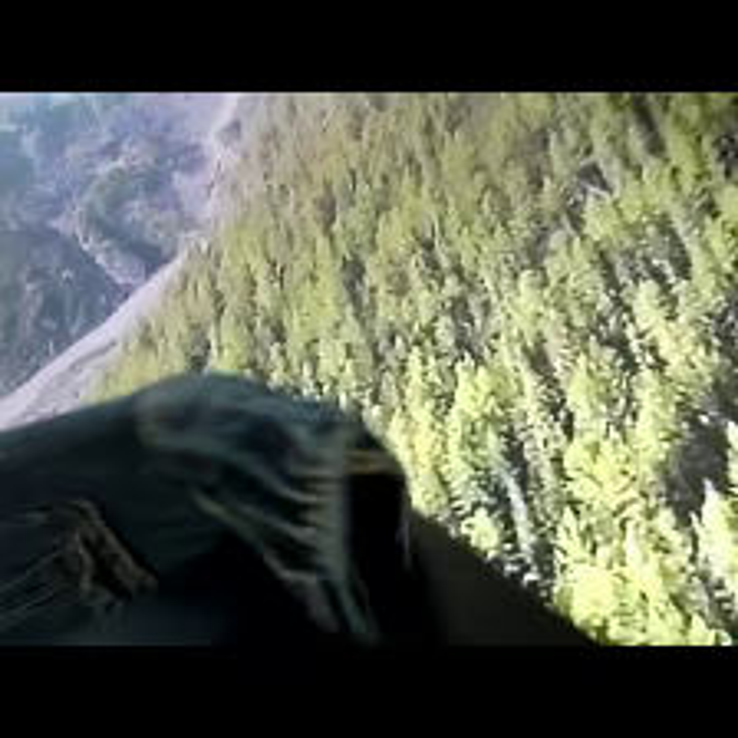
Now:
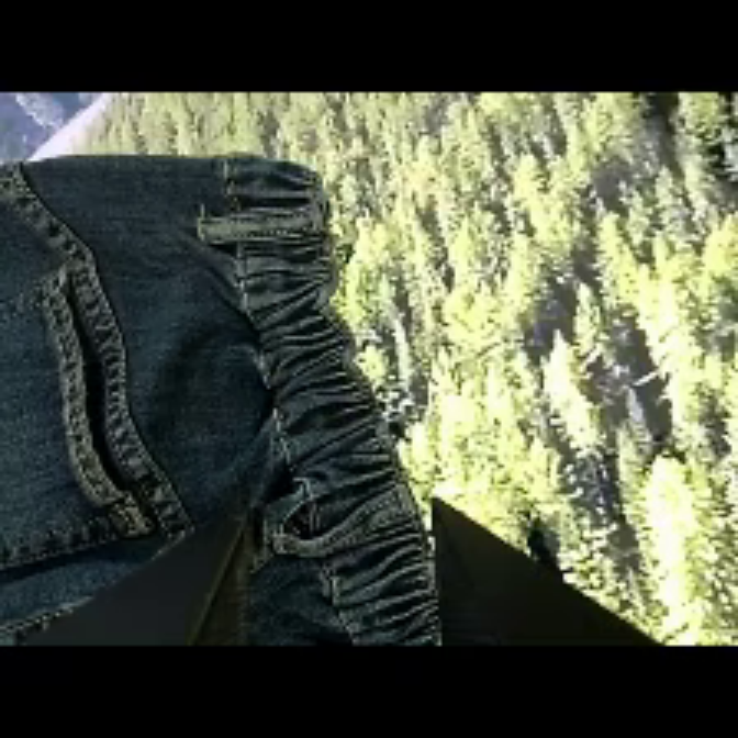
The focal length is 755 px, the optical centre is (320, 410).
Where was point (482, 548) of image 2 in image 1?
on the gripper
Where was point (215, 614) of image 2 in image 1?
on the gripper
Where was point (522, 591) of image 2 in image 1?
on the gripper
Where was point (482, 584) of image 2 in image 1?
on the gripper
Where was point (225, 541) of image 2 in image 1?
on the gripper
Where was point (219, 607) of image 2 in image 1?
on the gripper
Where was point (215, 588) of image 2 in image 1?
on the gripper
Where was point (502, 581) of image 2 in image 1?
on the gripper
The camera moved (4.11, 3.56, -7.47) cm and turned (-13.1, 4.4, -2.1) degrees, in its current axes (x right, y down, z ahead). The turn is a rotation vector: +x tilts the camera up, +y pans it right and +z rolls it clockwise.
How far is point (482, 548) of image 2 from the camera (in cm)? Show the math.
In image 1: it moves with the camera, so can't triangulate
Depth by eye ≈ 15.8 cm
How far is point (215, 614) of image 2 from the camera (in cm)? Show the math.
In image 1: it moves with the camera, so can't triangulate
Depth by eye ≈ 15.4 cm
